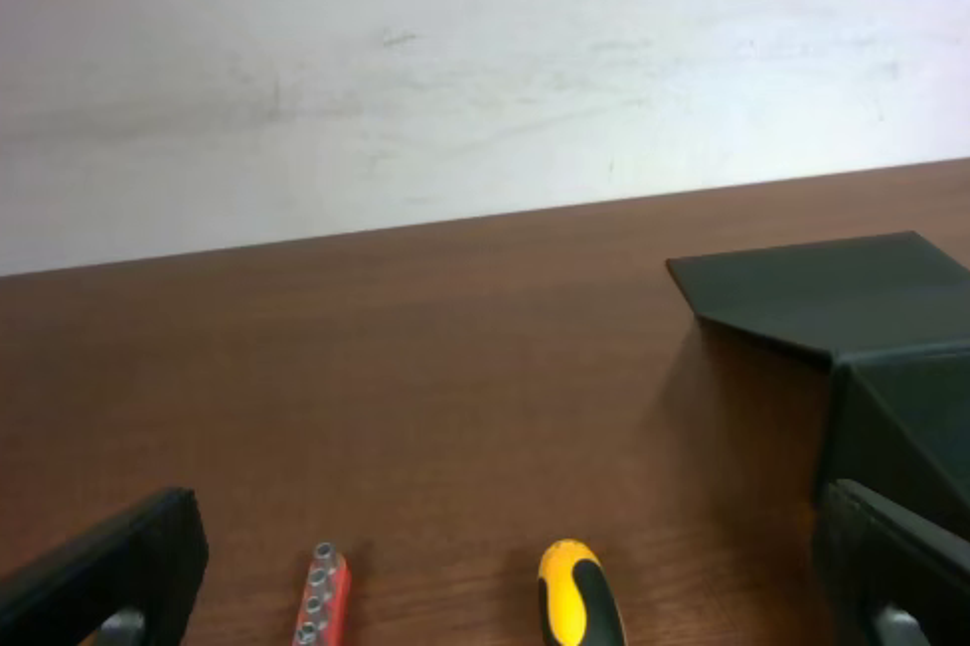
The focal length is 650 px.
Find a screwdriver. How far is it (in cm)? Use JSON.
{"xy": [575, 595], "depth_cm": 24.0}
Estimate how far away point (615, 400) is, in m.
0.383
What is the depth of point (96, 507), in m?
0.344
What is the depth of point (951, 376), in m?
0.270
